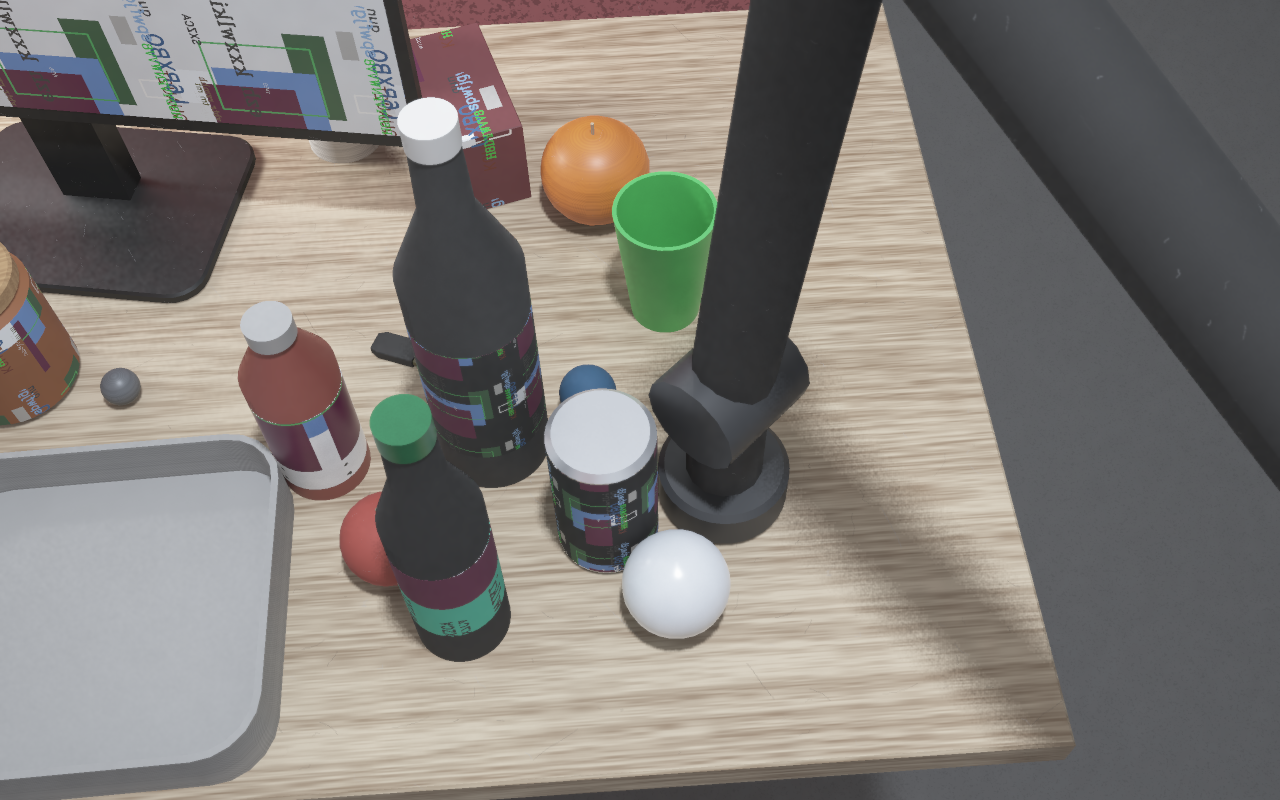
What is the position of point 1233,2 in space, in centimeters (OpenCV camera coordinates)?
(118.6, -79.5, 253.9)

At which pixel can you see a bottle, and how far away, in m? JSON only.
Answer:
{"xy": [437, 536], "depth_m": 0.666}

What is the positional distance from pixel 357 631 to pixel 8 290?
317 millimetres

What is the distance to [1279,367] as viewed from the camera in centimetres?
40.5

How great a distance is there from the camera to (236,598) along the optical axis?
2.668 feet

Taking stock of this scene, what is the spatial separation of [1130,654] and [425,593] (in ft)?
4.467

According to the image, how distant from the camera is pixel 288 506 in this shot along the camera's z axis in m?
0.837

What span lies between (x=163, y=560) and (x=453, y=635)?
0.710 ft

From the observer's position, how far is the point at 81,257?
0.966 m

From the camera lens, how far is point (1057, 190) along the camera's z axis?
1.395 feet

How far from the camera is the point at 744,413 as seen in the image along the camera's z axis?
0.723 meters

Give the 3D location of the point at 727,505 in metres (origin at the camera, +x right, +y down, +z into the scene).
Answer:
(0.056, 0.067, 0.808)

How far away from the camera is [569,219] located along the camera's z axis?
992mm

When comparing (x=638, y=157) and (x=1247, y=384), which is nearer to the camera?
(x=1247, y=384)

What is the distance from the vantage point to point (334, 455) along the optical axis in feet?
2.689

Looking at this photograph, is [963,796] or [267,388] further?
[963,796]

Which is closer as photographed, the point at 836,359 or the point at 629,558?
the point at 629,558

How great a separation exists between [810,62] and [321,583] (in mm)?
495

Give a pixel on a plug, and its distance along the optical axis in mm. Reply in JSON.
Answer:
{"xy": [393, 349], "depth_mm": 914}
